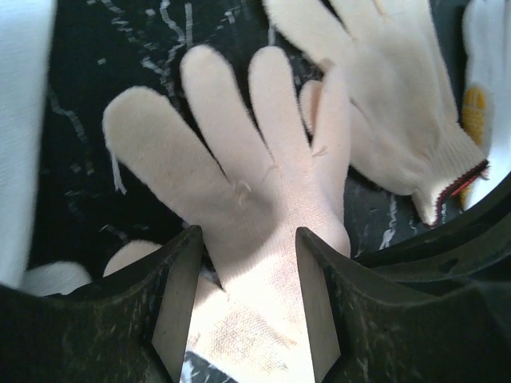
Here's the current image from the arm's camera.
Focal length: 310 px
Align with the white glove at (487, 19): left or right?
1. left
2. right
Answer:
2. right
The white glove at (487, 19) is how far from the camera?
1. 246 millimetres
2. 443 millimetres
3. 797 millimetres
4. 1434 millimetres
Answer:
1. 246 millimetres
